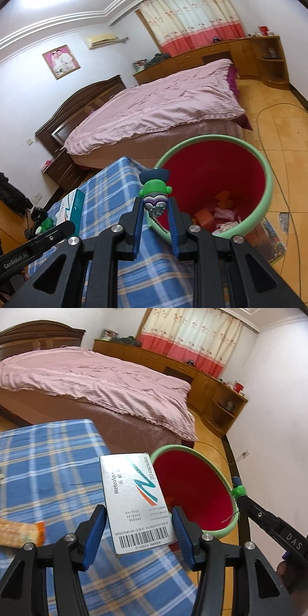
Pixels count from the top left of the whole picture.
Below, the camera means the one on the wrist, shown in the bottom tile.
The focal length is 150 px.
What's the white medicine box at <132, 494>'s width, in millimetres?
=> Around 48 mm, I'd say.
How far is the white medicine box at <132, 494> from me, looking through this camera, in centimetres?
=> 12 cm from the camera.
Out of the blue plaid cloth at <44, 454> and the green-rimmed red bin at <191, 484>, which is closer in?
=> The blue plaid cloth, by the look of it.
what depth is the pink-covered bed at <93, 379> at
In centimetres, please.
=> I'd estimate 81 cm.
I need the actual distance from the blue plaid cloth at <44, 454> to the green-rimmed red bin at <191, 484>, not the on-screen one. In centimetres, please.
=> It's about 41 cm.
